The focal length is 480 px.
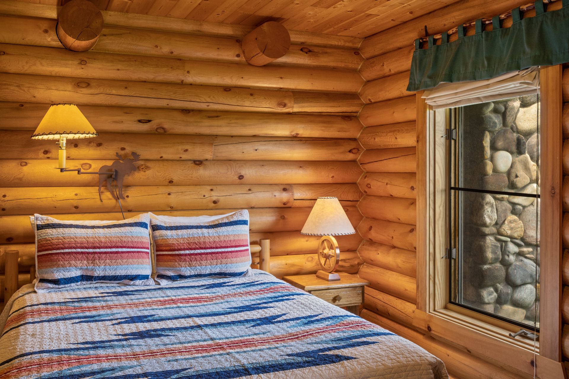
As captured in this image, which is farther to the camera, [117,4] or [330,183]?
[330,183]

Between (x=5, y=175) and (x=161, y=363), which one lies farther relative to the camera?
(x=5, y=175)

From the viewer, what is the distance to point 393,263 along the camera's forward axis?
153 inches

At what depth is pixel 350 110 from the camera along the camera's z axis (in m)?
4.28

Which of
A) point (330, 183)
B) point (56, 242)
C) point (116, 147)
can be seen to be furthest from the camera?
point (330, 183)

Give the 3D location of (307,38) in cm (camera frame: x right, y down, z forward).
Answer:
(19, -125, 401)

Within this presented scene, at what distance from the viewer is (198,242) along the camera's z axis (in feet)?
10.6

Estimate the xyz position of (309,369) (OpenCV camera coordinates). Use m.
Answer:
(0.09, 0.68, 1.83)

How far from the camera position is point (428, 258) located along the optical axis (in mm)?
3463

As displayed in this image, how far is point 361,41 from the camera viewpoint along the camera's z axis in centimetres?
422

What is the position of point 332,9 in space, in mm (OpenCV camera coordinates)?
(340, -1265, 3400)

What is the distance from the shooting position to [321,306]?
8.61ft

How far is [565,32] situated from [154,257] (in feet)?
9.02

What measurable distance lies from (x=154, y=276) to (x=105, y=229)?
18.6 inches

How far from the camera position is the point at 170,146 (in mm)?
3670

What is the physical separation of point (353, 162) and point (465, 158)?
1195mm

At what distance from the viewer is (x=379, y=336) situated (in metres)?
2.16

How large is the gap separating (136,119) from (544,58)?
265 centimetres

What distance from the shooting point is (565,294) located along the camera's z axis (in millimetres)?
2482

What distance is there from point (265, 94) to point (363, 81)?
0.93 metres

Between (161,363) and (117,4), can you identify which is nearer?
(161,363)

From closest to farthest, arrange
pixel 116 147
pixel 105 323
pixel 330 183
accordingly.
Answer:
pixel 105 323, pixel 116 147, pixel 330 183

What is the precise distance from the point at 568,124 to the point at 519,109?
473 mm
